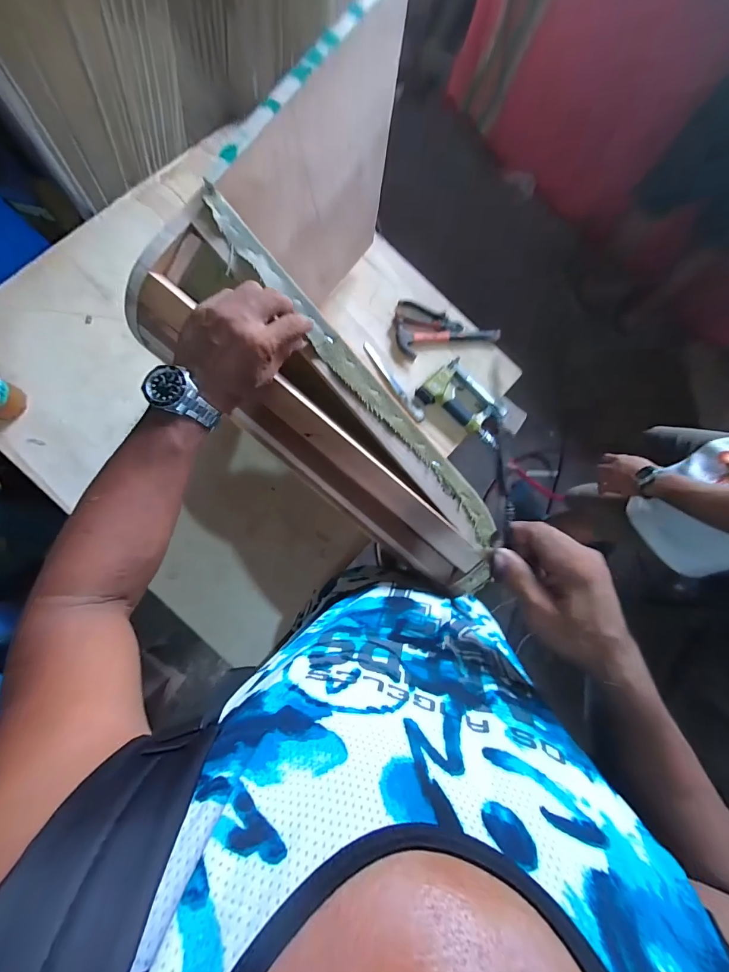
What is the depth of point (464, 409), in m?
0.90
